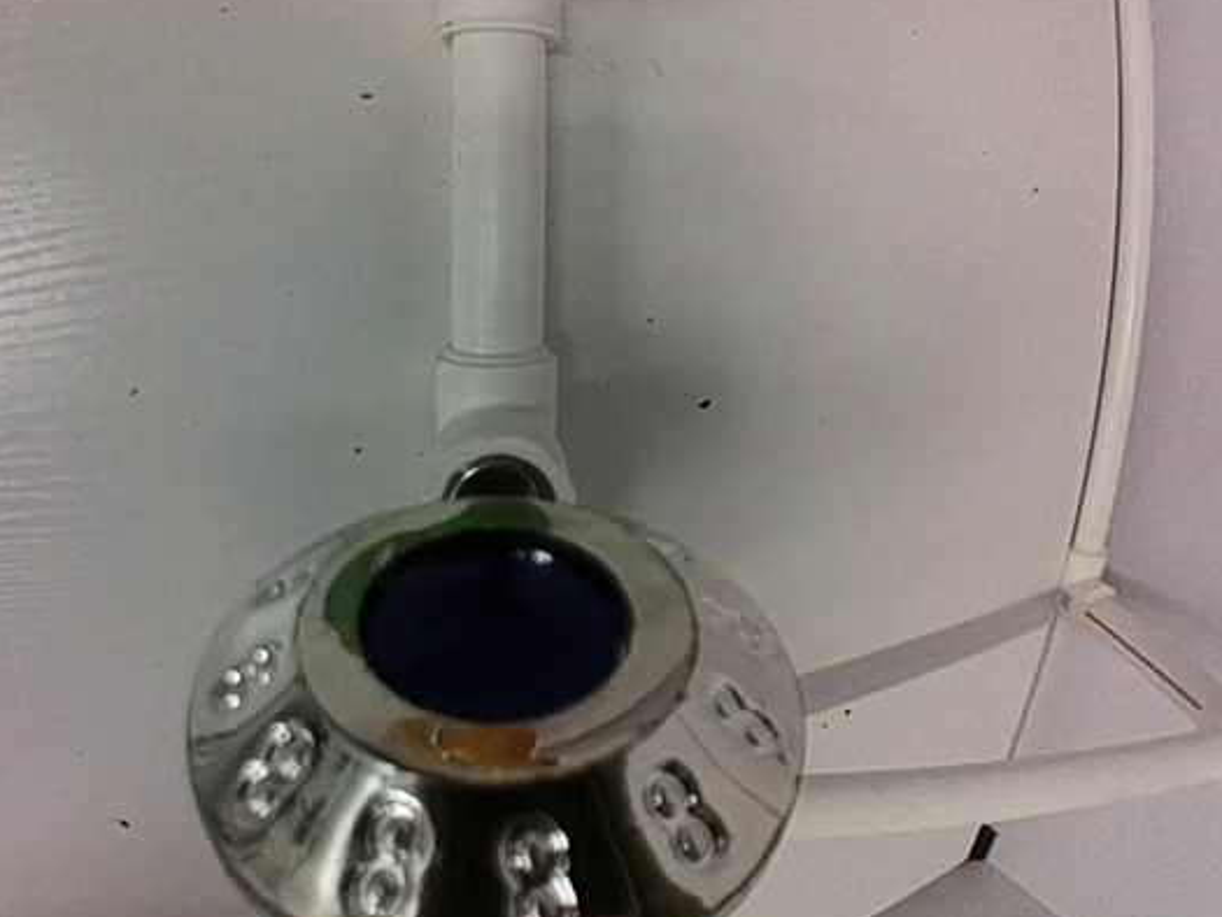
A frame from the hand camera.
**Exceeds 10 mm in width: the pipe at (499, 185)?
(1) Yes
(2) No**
1

